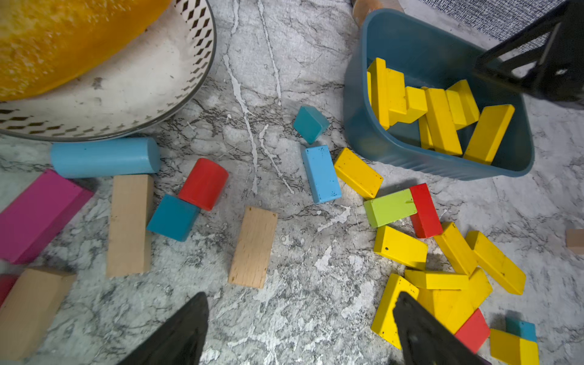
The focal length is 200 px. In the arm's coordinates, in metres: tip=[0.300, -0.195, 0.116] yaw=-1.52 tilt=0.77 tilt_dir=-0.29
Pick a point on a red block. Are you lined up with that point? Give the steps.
Red block: at (425, 210)
Going straight down, the gripper lands at: (269, 275)
Gap right in the image ~ 0.187 m
Gap up in the image ~ 0.060 m
Image right, in the arm's axes = (cos(yaw), sin(yaw)) = (cos(-1.52), sin(-1.52)) = (0.051, -0.999)
Image up, in the arm's axes = (-sin(yaw), cos(yaw)) = (0.999, 0.051)
Move = gap right * image right + gap up * image up = 0.187 * (0.051, -0.999) + 0.060 * (0.999, 0.051) = (0.069, -0.184) m
Target = tip + move = (0.300, -0.195) + (0.069, -0.184) = (0.369, -0.379) m
Distance to move = sqrt(0.069**2 + (-0.184)**2) = 0.197 m
Lined up (within 0.02 m)? 0.197 >= 0.02, so no
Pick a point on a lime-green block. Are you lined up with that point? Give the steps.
Lime-green block: at (390, 207)
Going straight down, the gripper lands at: (269, 275)
Gap right in the image ~ 0.137 m
Gap up in the image ~ 0.061 m
Image right, in the arm's axes = (cos(yaw), sin(yaw)) = (cos(-1.52), sin(-1.52)) = (0.051, -0.999)
Image up, in the arm's axes = (-sin(yaw), cos(yaw)) = (0.999, 0.051)
Move = gap right * image right + gap up * image up = 0.137 * (0.051, -0.999) + 0.061 * (0.999, 0.051) = (0.068, -0.134) m
Target = tip + move = (0.300, -0.195) + (0.068, -0.134) = (0.368, -0.329) m
Distance to move = sqrt(0.068**2 + (-0.134)**2) = 0.150 m
Lined up (within 0.02 m)? 0.150 >= 0.02, so no
